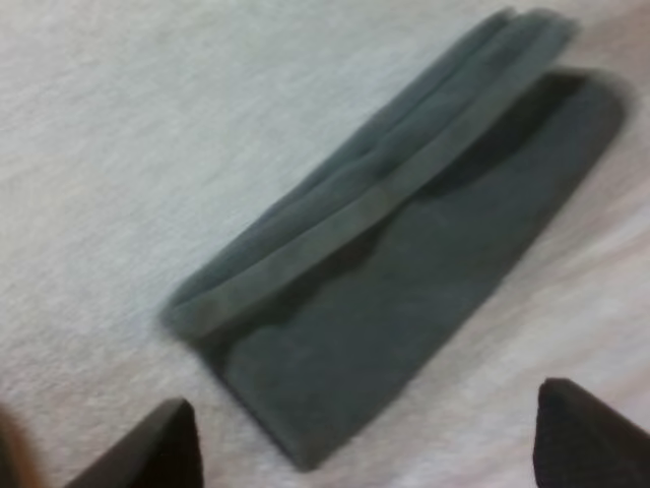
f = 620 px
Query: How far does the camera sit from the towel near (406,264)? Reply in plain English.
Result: The towel near (406,264) is at a depth of 37.5 cm.
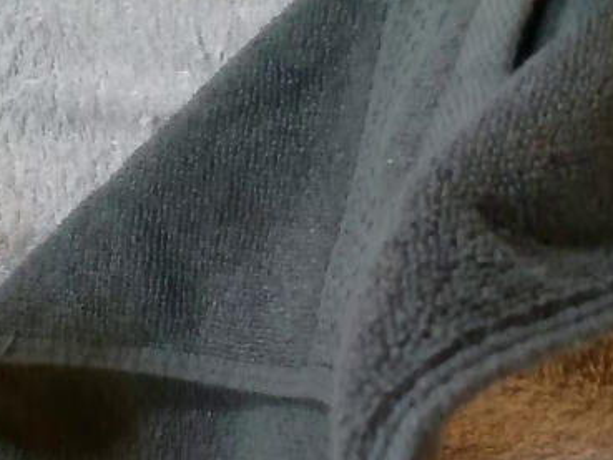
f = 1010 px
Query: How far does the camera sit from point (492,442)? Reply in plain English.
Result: Point (492,442) is at a depth of 28.9 cm.
